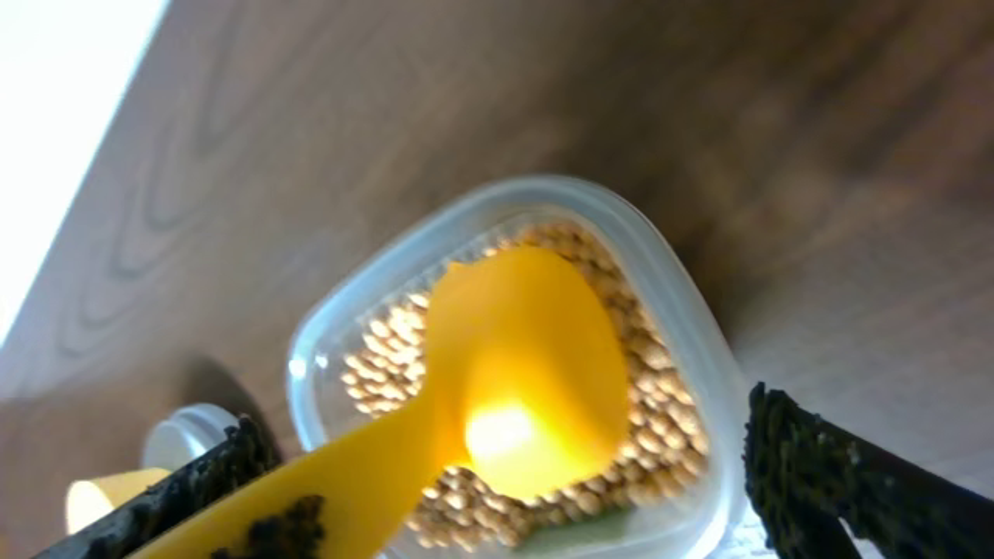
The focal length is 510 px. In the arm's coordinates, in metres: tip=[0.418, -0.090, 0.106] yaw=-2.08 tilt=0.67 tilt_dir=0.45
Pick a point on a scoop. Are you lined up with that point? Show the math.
Scoop: at (516, 413)
Where the gripper would land if lowered straight down: (548, 424)
Offset right in the image: about -0.007 m
Offset up in the image: about 0.002 m
Image right, in the arm's axes = (cos(yaw), sin(yaw)) = (cos(-2.08), sin(-2.08)) = (-0.487, -0.873)
Image up, in the arm's axes = (-sin(yaw), cos(yaw)) = (0.873, -0.487)
Move = offset right * image right + offset up * image up = -0.007 * (-0.487, -0.873) + 0.002 * (0.873, -0.487) = (0.005, 0.005) m
Goal = tip + move = (0.418, -0.090) + (0.005, 0.005) = (0.423, -0.085) m
Distance to move = sqrt(0.005^2 + 0.005^2) = 0.007 m
Lined up (within 0.02 m)? 0.007 < 0.02, so yes
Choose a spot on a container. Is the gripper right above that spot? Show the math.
Container: at (677, 528)
Where the gripper would land if lowered straight down: (548, 424)
Offset right in the image: about 0.023 m
Offset up in the image: about -0.033 m
Image right, in the arm's axes = (cos(yaw), sin(yaw)) = (cos(-2.08), sin(-2.08)) = (-0.487, -0.873)
Image up, in the arm's axes = (-sin(yaw), cos(yaw)) = (0.873, -0.487)
Move = offset right * image right + offset up * image up = 0.023 * (-0.487, -0.873) + (-0.033) * (0.873, -0.487) = (-0.040, -0.004) m
Goal = tip + move = (0.418, -0.090) + (-0.040, -0.004) = (0.378, -0.094) m
Distance to move = sqrt((-0.040)^2 + (-0.004)^2) = 0.040 m
Lined up (within 0.02 m)? 0.040 >= 0.02, so no
